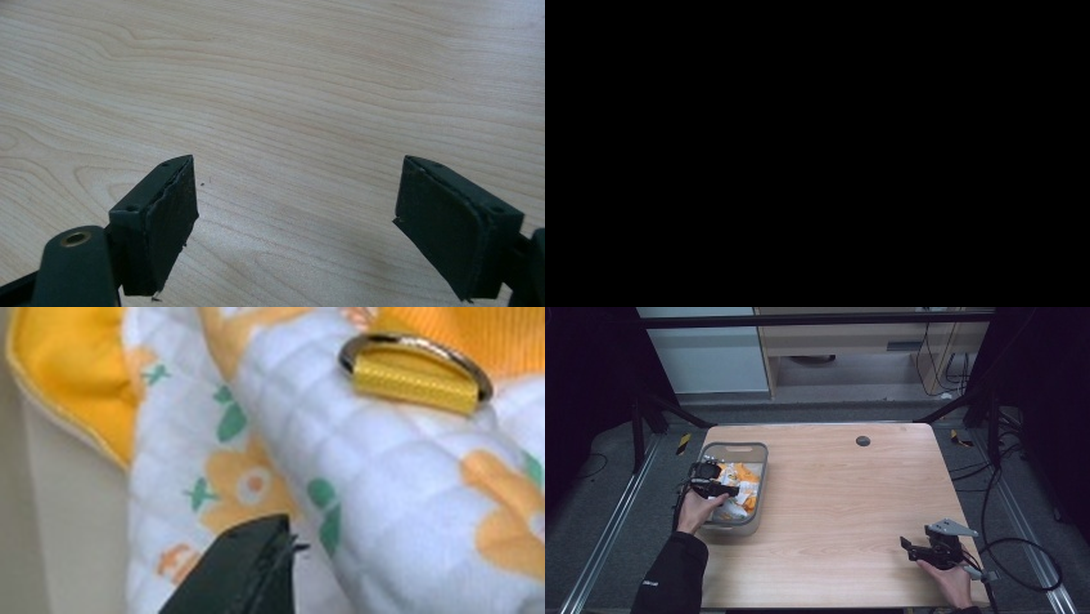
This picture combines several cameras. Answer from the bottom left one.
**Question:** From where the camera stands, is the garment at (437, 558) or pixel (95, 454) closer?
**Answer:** The garment at (437, 558).

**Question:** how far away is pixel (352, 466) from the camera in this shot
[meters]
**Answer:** 0.096 meters.

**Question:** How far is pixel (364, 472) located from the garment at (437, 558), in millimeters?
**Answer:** 19 millimeters.

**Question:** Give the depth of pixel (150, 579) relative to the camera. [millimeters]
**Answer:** 154 millimeters.

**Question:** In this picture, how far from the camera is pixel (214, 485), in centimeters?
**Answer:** 15.7 centimeters.

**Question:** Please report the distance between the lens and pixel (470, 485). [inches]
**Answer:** 3.5 inches.

